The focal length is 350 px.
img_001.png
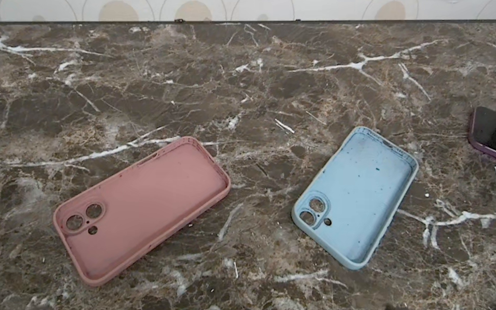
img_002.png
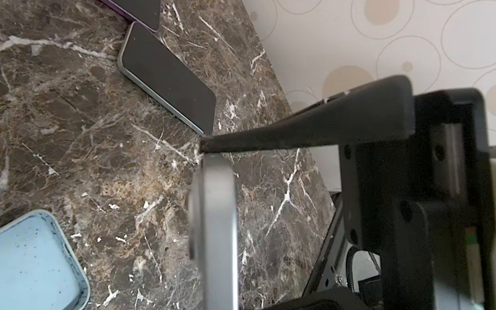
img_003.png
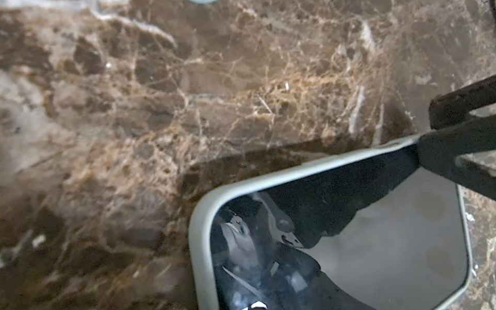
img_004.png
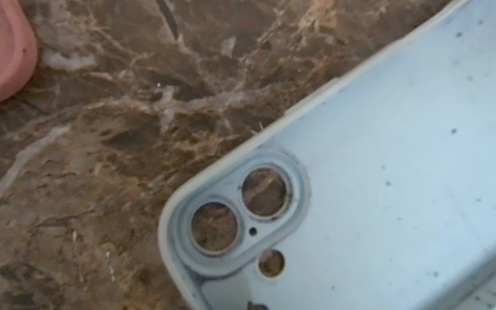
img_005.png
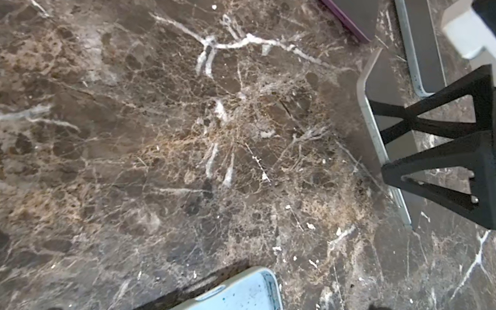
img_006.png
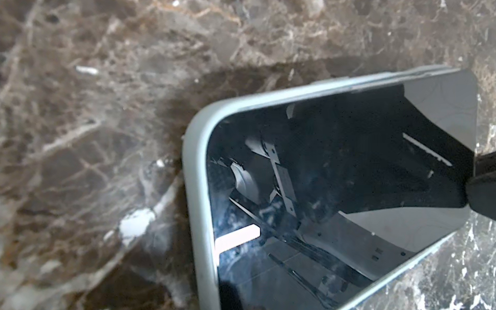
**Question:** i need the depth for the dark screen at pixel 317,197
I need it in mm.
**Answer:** Looks like 116 millimetres.

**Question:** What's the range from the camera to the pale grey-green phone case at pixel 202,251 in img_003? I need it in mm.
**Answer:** 100 millimetres or so.

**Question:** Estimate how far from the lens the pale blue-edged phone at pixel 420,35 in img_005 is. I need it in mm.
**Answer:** The camera is 461 millimetres from the pale blue-edged phone at pixel 420,35 in img_005.

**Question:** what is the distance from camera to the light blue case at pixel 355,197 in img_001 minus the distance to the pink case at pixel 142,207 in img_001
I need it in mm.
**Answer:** The light blue case at pixel 355,197 in img_001 sits 47 millimetres further back.

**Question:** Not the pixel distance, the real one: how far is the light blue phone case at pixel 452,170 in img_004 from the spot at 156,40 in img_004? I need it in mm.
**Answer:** roughly 98 millimetres

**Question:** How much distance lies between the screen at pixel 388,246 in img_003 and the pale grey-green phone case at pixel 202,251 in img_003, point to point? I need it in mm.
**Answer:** That's roughly 88 millimetres.

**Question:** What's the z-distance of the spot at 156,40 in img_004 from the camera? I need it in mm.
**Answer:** Somewhere near 102 millimetres.

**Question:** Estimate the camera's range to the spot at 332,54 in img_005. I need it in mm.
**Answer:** Around 348 millimetres.

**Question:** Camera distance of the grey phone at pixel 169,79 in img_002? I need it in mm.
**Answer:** Somewhere near 395 millimetres.

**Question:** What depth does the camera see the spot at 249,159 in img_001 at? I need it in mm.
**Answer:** The camera is 363 millimetres from the spot at 249,159 in img_001.

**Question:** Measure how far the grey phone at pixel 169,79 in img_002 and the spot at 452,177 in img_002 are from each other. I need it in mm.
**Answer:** Roughly 322 millimetres.

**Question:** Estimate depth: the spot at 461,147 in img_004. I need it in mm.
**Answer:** The camera is 114 millimetres from the spot at 461,147 in img_004.

